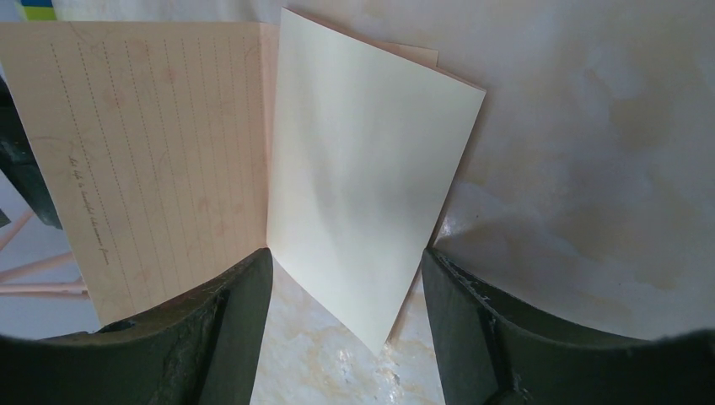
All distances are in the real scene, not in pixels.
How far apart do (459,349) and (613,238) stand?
2.11 inches

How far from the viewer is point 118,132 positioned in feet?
0.466

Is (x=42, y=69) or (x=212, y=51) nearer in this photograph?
(x=42, y=69)

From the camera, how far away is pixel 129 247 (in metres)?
0.160

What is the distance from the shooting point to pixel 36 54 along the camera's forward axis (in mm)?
116

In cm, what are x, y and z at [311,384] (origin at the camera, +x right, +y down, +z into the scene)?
(-3.5, 13.5, 27.4)

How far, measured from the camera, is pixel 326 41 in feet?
0.509

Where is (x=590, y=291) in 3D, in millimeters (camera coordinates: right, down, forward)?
(71, 26, 110)

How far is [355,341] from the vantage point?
211mm

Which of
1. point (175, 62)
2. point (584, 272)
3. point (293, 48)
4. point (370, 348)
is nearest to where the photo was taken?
point (584, 272)

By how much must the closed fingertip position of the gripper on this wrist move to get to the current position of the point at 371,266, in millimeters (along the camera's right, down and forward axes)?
(11, 9, 30)

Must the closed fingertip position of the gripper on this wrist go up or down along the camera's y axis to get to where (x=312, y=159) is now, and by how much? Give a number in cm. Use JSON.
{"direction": "up", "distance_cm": 4.3}

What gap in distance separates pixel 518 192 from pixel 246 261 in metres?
0.093

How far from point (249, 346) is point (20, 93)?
0.110m

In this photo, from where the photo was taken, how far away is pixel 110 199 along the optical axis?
0.148 meters

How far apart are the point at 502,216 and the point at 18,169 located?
0.695 ft

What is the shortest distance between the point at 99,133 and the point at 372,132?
105 mm

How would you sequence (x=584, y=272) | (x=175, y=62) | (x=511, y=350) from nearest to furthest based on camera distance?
(x=511, y=350) < (x=584, y=272) < (x=175, y=62)

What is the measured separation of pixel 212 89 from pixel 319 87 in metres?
0.050

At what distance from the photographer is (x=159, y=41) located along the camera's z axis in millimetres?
143

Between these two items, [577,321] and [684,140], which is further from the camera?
[577,321]

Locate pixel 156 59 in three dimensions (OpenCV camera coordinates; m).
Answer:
(-0.080, -0.058, 0.144)

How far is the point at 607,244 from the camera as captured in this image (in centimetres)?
10.3

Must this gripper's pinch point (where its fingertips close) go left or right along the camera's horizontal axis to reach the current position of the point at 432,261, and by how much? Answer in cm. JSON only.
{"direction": "right", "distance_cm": 3.1}

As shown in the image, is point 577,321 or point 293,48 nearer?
point 577,321

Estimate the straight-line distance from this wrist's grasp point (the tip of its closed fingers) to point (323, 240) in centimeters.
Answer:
5.3

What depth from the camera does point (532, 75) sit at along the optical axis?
0.339ft
